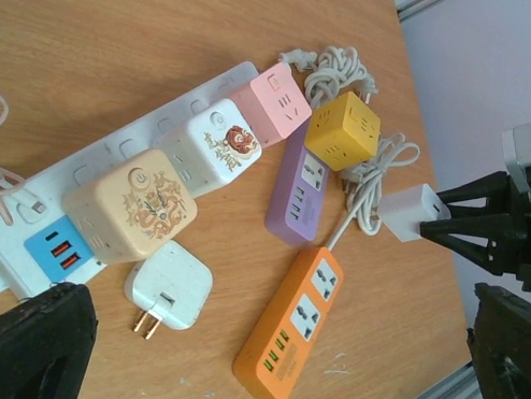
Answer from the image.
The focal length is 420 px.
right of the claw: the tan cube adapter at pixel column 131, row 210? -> No
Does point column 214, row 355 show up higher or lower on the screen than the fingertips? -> Lower
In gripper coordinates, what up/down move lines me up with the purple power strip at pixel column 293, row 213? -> 17.1 centimeters down
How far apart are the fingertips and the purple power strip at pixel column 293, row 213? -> Roughly 34.6 centimeters
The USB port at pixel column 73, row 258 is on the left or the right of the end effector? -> Left
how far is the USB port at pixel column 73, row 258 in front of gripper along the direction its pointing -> Roughly 14.8 centimeters
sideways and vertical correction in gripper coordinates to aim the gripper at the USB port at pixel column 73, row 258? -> 13.8 centimeters left, then 10.8 centimeters down
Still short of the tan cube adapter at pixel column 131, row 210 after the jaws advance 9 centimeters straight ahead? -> Yes
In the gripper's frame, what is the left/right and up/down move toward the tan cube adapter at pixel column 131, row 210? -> 9.1 centimeters left, then 6.6 centimeters down
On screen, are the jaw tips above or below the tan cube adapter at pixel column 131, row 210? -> Below
